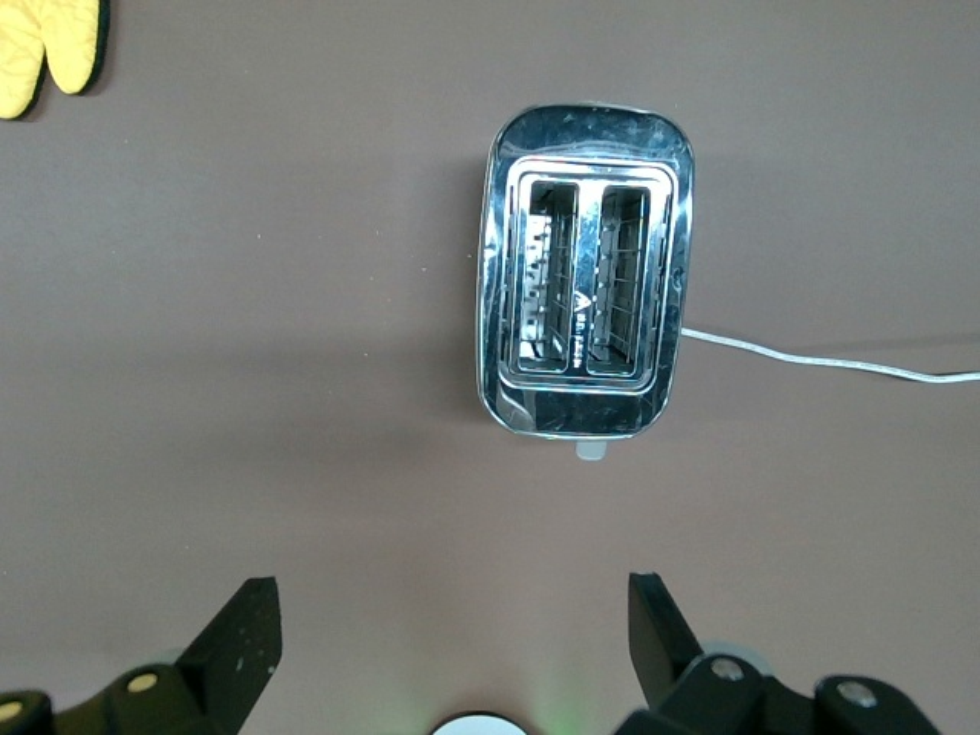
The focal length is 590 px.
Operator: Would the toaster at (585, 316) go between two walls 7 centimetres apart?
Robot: no
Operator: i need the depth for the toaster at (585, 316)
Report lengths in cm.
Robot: 44.2 centimetres
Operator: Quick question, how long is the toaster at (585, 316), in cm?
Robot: 24.6 centimetres
